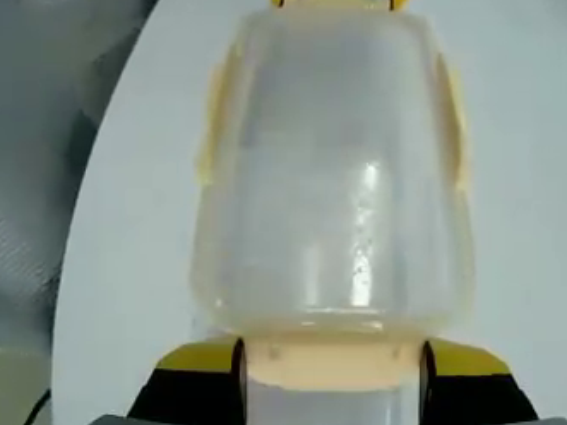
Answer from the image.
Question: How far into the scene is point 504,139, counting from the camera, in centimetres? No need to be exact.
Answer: 25 centimetres.

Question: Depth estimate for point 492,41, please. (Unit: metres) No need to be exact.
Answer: 0.29 metres.

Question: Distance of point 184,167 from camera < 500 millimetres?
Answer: Yes.

